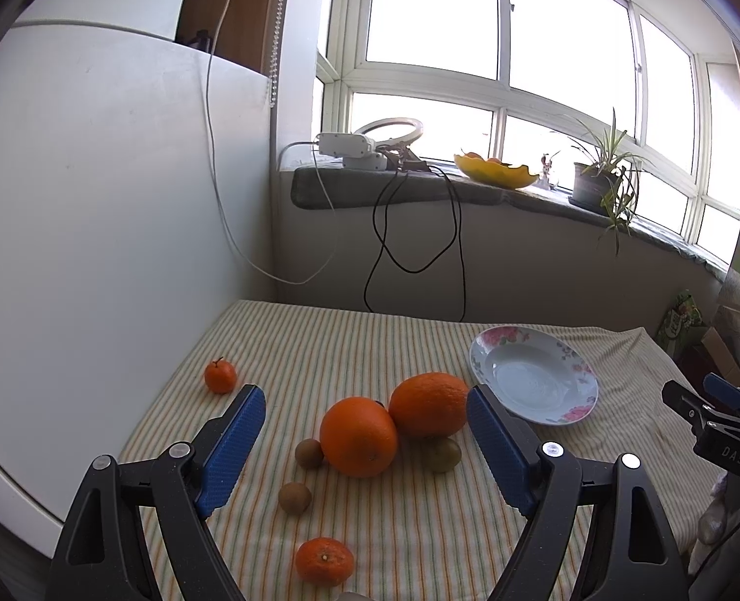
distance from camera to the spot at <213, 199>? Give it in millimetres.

364

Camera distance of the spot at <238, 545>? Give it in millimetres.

153

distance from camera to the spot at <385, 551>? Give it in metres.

0.164

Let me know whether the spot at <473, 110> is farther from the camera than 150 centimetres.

no

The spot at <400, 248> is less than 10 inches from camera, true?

no

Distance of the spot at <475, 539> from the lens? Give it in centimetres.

16.9

